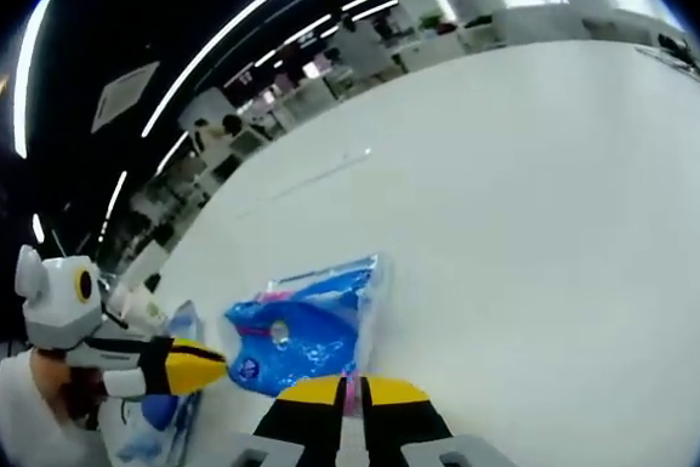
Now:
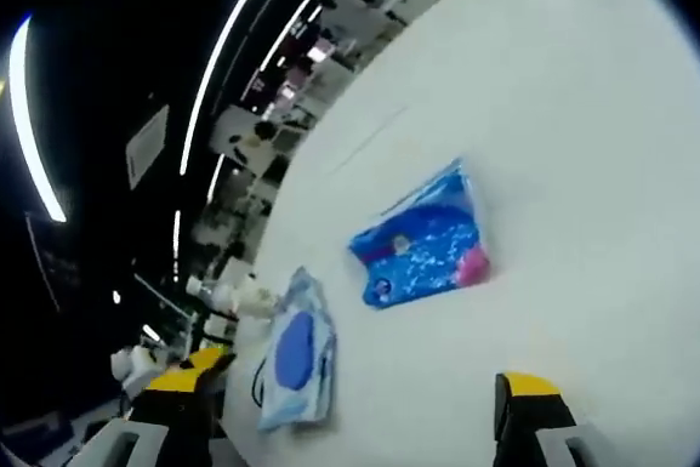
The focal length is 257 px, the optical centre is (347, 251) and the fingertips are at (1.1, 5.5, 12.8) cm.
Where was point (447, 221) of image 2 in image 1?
[330, 328]
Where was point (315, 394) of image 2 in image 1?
[169, 444]
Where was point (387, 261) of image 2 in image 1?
[262, 343]
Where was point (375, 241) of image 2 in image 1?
[254, 319]
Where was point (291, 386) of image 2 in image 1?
[152, 423]
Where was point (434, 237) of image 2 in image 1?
[313, 339]
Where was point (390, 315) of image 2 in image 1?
[250, 400]
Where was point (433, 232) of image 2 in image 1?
[314, 334]
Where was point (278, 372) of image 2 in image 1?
[143, 403]
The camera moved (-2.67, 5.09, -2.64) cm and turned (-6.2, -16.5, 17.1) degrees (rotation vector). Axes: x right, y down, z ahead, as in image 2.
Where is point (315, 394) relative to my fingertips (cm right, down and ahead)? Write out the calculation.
In image 1: (169, 444)
Lens distortion: too large to triangulate
Depth by eye ≈ 21.4 cm
Right of the camera ≈ -3.0 cm
Down from the camera ≈ 13.4 cm
Offset = (right, down, depth) − fingertips = (-3.0, 13.4, 21.4) − (1.1, 5.5, 12.8) = (-4.1, 7.9, 8.6) cm
Between the fingers? no
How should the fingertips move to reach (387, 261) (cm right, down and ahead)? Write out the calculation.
In image 1: (262, 343)
Lens distortion: too large to triangulate
Depth by eye ≈ 22.7 cm
Right of the camera = (x − centre x) × depth / focal length = (387 − 347) × 22.7 / 257 = 3.5 cm
Down from the camera = (y − centre y) × depth / focal length = (261 − 251) × 22.7 / 257 = 0.9 cm
Offset = (right, down, depth) − fingertips = (3.5, 0.9, 22.7) − (1.1, 5.5, 12.8) = (2.4, -4.6, 9.9) cm
Between the fingers? no
